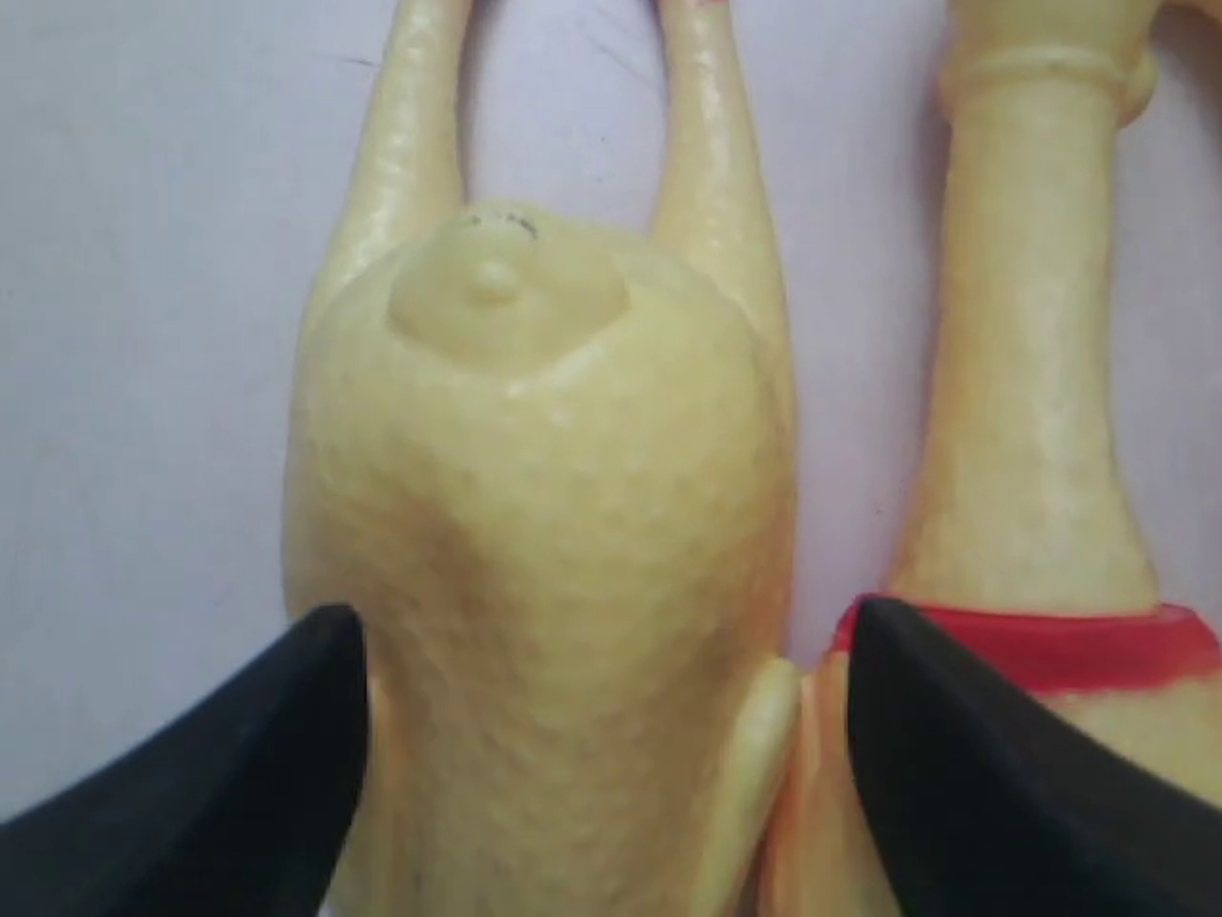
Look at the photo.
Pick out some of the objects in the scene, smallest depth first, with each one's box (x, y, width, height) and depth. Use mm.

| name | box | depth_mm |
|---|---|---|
| yellow rubber chicken | [283, 0, 515, 917] | 110 |
| yellow rubber chicken | [762, 0, 460, 917] | 137 |

